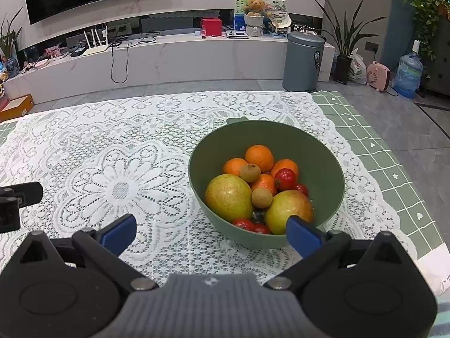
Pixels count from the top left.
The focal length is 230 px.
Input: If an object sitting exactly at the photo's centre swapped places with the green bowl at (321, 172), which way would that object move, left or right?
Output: right
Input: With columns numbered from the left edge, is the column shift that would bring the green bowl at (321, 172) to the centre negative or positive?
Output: negative
